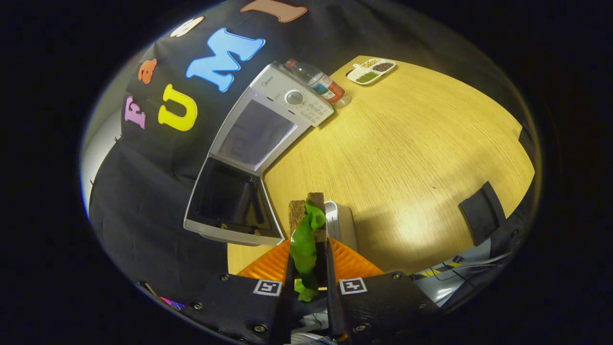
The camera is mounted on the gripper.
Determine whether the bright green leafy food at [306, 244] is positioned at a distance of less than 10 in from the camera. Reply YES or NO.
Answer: YES
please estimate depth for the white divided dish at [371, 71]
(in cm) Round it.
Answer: 33 cm
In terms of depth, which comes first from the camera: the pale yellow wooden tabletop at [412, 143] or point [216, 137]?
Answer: the pale yellow wooden tabletop at [412, 143]
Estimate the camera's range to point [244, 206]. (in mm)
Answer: 346 mm
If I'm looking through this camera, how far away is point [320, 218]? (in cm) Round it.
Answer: 12 cm
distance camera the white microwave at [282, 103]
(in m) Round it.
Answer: 0.33 m
